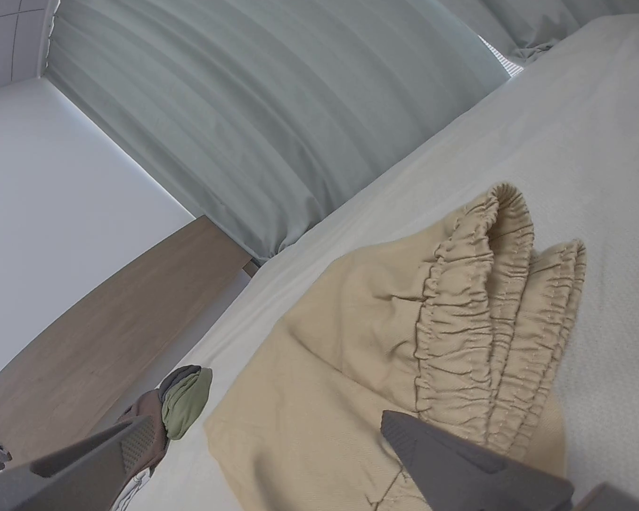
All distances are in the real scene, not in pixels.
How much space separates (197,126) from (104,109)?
2.543 feet

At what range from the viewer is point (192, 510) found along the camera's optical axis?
0.120 metres

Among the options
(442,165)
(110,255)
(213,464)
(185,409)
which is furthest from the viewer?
(110,255)

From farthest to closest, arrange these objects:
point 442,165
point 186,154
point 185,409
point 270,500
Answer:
point 186,154 → point 442,165 → point 185,409 → point 270,500

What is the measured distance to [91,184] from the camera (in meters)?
0.976

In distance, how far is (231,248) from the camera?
1.311 meters

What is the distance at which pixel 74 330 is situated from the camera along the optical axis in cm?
58.0

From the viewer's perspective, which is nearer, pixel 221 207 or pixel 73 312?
pixel 73 312

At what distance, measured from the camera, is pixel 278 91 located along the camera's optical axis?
91.5 cm

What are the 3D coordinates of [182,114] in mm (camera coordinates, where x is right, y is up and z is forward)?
(-651, 749, 1050)

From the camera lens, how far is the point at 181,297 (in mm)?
965

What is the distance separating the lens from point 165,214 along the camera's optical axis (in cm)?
122.8

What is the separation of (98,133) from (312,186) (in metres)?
1.509

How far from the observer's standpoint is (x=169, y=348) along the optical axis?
32.47 inches

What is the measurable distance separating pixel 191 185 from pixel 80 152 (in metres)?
0.786

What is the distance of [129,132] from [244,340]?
1.500 metres

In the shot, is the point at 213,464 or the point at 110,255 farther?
the point at 110,255

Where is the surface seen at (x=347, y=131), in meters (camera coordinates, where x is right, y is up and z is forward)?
(0.122, 0.493, 0.955)

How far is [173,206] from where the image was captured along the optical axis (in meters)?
1.296

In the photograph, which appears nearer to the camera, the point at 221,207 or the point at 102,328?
the point at 102,328

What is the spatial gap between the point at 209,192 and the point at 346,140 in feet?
2.536

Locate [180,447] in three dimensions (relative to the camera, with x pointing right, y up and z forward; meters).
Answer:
(-0.183, -0.263, 0.234)

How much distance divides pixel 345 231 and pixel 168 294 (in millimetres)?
825
